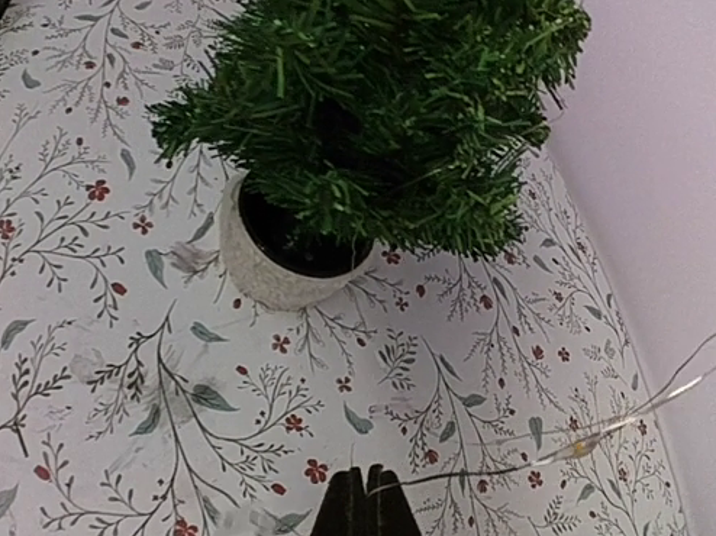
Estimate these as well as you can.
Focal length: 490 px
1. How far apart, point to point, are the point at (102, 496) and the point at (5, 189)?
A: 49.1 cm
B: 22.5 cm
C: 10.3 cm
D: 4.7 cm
B: 22.5 cm
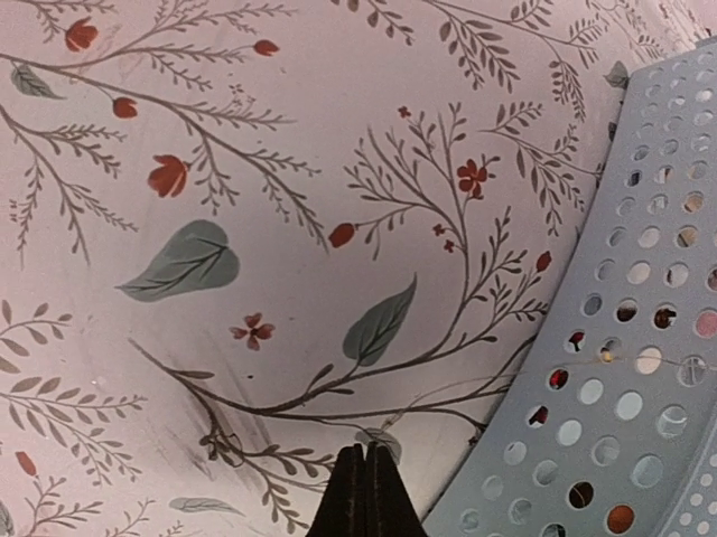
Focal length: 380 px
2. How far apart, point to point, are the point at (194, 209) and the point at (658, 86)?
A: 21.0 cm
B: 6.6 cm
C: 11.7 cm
A: 21.0 cm
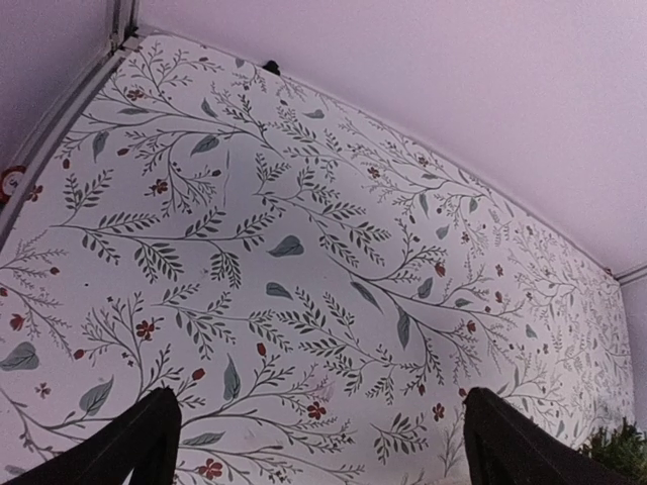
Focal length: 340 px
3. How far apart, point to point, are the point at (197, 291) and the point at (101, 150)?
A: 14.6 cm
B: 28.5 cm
A: 14.6 cm
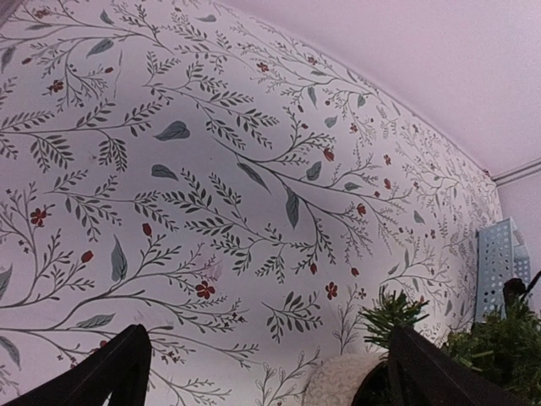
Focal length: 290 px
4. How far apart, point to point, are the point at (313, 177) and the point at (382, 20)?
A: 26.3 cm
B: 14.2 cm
A: 26.3 cm
